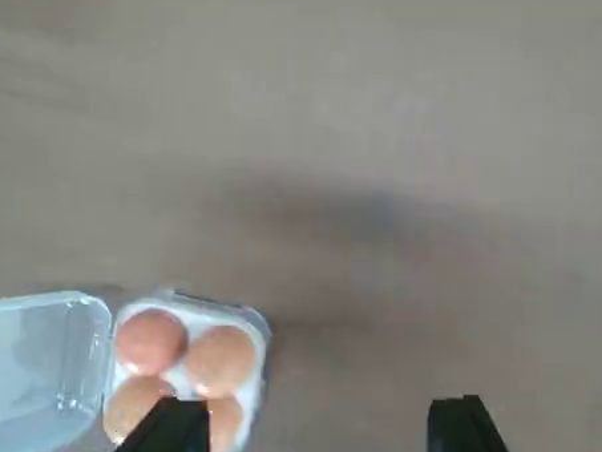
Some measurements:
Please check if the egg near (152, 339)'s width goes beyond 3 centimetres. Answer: Yes.
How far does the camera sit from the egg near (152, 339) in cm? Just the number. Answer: 32.1
